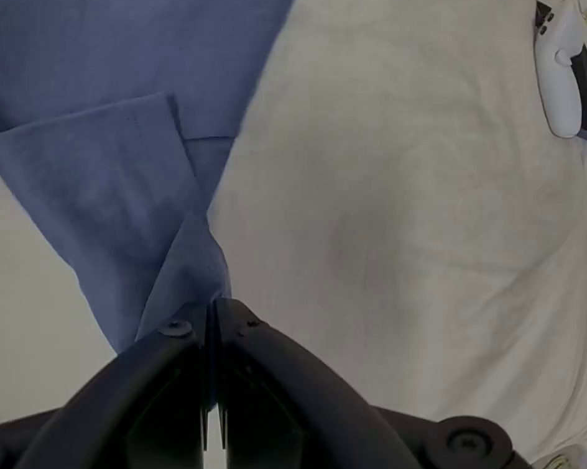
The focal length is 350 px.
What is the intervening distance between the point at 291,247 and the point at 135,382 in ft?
0.369

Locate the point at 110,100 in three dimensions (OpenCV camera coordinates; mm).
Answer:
(-97, -69, 161)

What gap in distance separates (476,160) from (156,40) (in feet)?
0.700

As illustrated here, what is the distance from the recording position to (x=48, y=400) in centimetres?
13.4

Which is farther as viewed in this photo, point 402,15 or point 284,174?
point 402,15

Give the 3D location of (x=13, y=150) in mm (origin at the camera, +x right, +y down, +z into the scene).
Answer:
(-144, -38, 140)

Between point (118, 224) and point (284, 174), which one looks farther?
point (284, 174)

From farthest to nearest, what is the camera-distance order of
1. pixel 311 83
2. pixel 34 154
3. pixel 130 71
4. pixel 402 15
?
pixel 402 15 > pixel 311 83 > pixel 130 71 > pixel 34 154

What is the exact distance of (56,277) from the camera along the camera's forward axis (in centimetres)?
14.4

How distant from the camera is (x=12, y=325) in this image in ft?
0.444

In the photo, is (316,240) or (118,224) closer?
(118,224)

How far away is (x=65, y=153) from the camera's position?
0.490 feet

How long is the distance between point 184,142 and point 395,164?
0.116 m

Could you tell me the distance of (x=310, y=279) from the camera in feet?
0.558

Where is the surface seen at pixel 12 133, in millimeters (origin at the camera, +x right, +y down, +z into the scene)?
(-148, -48, 141)

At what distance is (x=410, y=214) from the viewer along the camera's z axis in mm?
190

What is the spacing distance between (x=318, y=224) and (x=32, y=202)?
0.144 meters

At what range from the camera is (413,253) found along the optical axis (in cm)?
18.6

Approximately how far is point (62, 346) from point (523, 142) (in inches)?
12.27

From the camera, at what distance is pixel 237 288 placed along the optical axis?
161mm

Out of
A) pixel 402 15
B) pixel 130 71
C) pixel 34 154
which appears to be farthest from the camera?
pixel 402 15

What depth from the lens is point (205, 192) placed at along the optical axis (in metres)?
0.166

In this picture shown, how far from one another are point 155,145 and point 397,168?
131 mm
